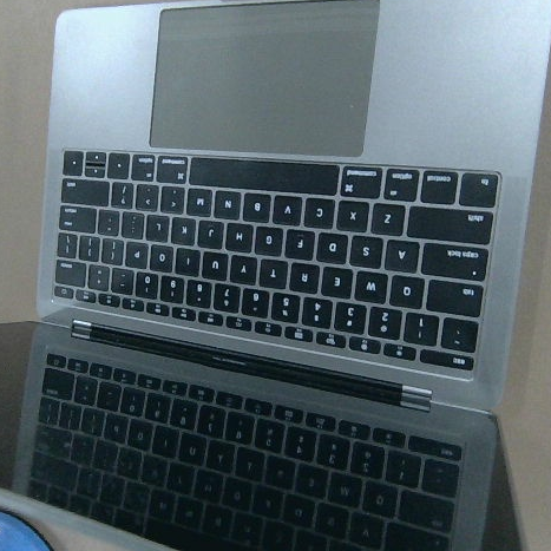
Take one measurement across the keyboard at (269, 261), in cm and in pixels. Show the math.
Actual size: about 10.4 cm
Endpoints: (260, 339), (282, 162)
Apparent size = sqrt((282 - 260)^2 + (339 - 162)^2) = 178 px
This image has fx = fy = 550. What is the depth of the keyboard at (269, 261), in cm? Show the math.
Distance from the camera = focal length * actual size / apparent size = 550 * 10.4 / 178 = 32.1 cm
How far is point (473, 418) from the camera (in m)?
0.274
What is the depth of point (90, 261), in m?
0.366
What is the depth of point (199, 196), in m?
0.332
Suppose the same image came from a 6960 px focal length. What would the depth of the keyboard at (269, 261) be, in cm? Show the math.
Distance from the camera = focal length * actual size / apparent size = 6960 * 10.4 / 178 = 406.7 cm
